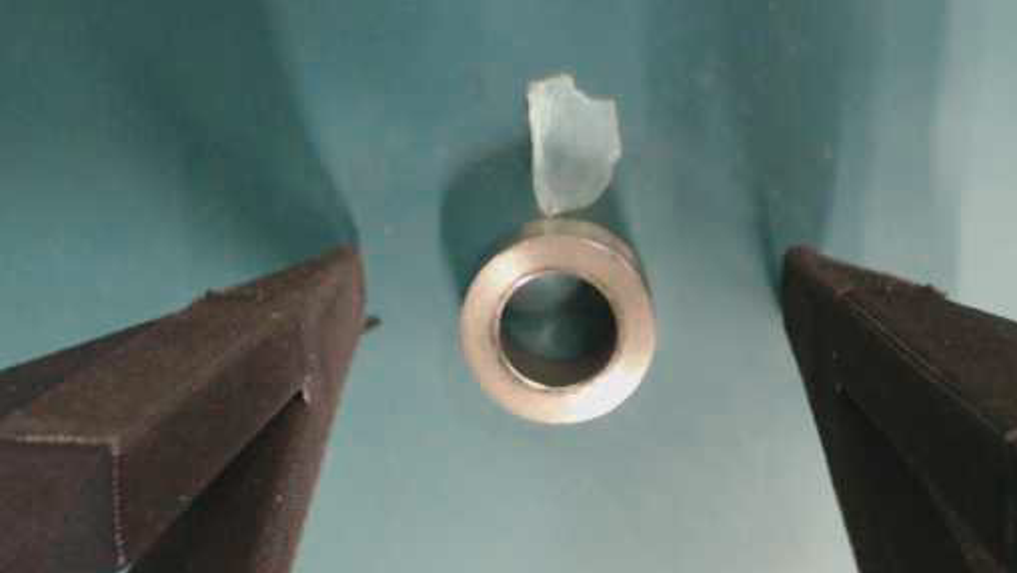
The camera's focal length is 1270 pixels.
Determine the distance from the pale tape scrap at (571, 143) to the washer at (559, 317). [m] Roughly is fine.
About 0.02 m
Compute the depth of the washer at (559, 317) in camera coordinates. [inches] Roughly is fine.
About 6 in
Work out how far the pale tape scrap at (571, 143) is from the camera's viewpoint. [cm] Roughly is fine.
About 16 cm
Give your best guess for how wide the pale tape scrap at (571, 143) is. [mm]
About 11 mm
